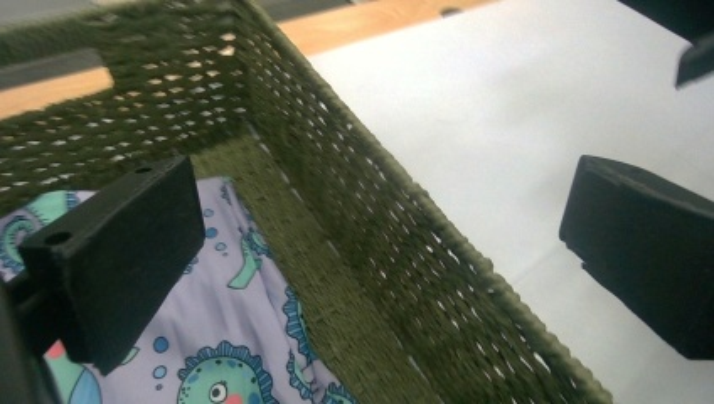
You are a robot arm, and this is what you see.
what is distance of the cloth at (245, 335) to the camera
A. 59 mm B. 190 mm C. 33 mm D. 105 mm
Answer:
B.
How far into the scene is the point at (450, 266), counting from the camera?
A. 259 mm B. 155 mm C. 92 mm D. 55 mm
Answer:
B.
Can you tell me whether the point at (211, 142) or the point at (600, 49) is closer to the camera?
A. the point at (211, 142) B. the point at (600, 49)
Answer:
A.
In terms of depth, which comes first from the camera: the point at (234, 260) or the point at (511, 143)?
A. the point at (511, 143) B. the point at (234, 260)
Answer:
B.
What's the range from the camera to the point at (504, 54)?
A. 438 mm B. 243 mm
Answer:
A.
In this picture, how far from the camera is the point at (420, 27)?
A. 175 mm B. 109 mm C. 447 mm D. 280 mm
Answer:
C.
